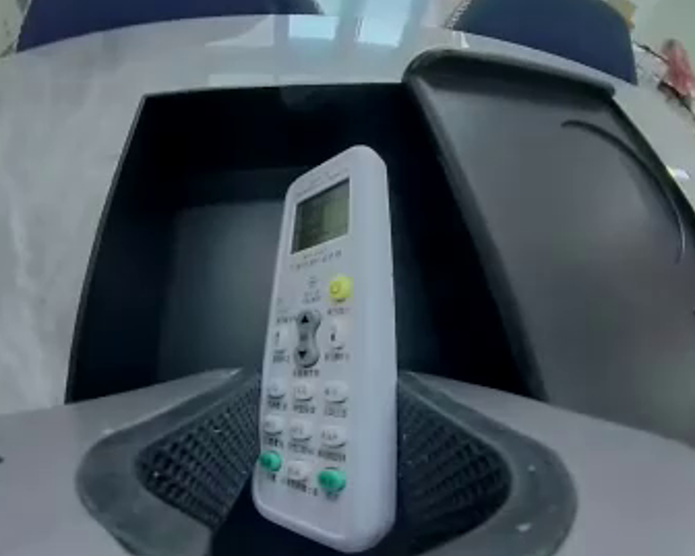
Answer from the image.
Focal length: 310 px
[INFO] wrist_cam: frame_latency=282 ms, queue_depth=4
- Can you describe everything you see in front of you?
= A white remote control with a small screen and several buttons is held upright between two dark, textured gripper fingers. Behind it is a dark, open, box-like compartment with a black panel to its right, surrounded by a pale surface. Parts of dark blue objects are visible along the top edge.
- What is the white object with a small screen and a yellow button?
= A remote control
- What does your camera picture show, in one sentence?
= It shows a white remote control held between dark gripper fingers in front of a dark, open, box-like space.
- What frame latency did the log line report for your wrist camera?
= The reported frame latency was 282 ms.
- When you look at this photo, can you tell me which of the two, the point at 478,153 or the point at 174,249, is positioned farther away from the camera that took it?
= point at 174,249
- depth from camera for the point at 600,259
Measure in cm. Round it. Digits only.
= 9
